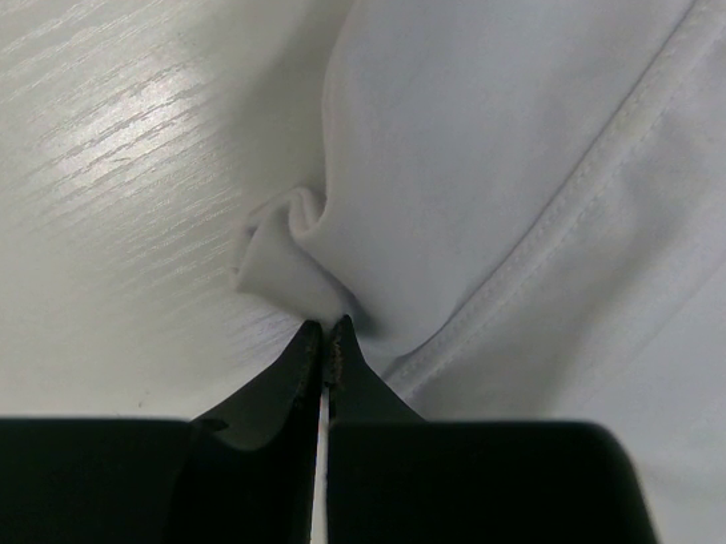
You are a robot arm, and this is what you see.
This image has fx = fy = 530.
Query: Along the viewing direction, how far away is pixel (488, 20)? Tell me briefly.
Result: 12.2 cm.
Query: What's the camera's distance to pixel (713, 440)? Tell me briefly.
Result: It's 19.9 cm away.
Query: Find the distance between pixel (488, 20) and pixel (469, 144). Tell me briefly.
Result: Around 2.9 cm, point to point.
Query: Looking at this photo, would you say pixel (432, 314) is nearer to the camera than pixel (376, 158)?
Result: no
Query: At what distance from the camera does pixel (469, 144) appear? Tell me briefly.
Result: It's roughly 13.4 cm from the lens.
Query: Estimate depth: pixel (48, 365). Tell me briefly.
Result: Close to 15.1 cm.
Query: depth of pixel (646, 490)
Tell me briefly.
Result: 20.6 cm, roughly.
